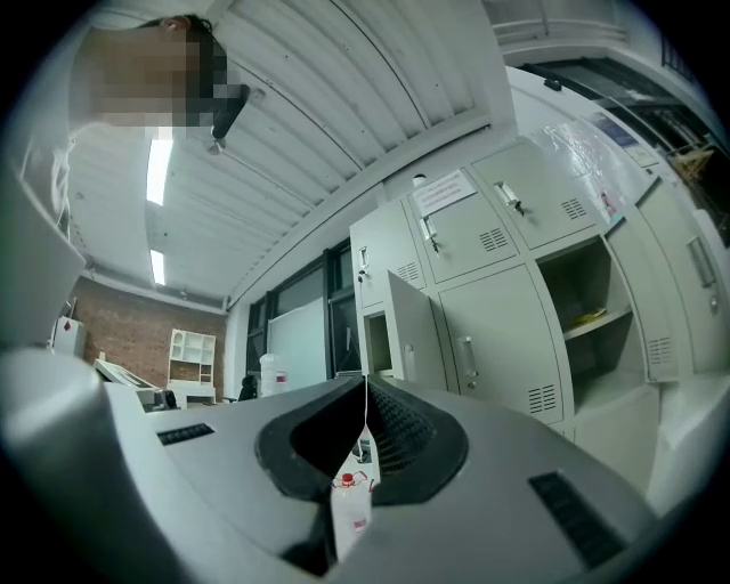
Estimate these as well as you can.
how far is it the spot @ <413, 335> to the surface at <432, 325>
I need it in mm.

161

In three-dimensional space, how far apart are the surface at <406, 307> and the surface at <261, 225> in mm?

2326

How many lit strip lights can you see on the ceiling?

Two strip lights.

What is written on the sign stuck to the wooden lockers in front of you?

The lockers look like grey painted metal rather than wood, and the writing on the sign is too small to read.

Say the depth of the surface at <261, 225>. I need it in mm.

1964

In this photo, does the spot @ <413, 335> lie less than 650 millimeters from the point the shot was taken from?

yes

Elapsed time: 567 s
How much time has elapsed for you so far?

567 seconds have elapsed.

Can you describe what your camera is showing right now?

My gripper is in the foreground with a bottle with a red cap visible between its jaws, facing a bank of grey lockers in a room with a ribbed white ceiling and a brick wall, while a person with a blurred face leans in at the upper left.

